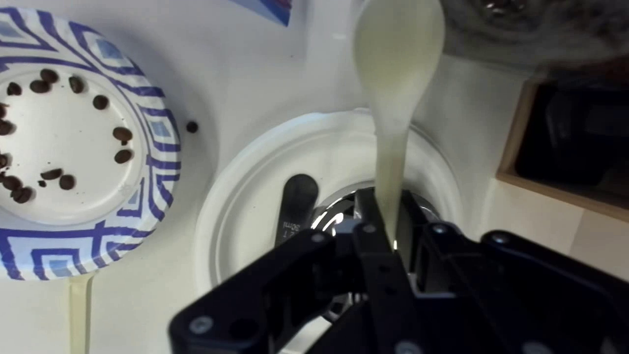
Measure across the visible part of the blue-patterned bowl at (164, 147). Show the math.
Actual span: about 13.9 cm
Edges: (90, 28), (90, 272)
Span in the image = 272 - 28 = 244 px
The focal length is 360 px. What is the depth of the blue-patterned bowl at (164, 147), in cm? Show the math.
Depth = focal length * actual span / span in the image = 360 * 13.9 / 244 = 20.5 cm
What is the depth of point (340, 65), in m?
0.266
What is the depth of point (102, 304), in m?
0.261
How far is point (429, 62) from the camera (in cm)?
17.1
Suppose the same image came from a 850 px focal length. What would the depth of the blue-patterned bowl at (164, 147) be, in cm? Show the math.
Depth = focal length * actual span / span in the image = 850 * 13.9 / 244 = 48.4 cm
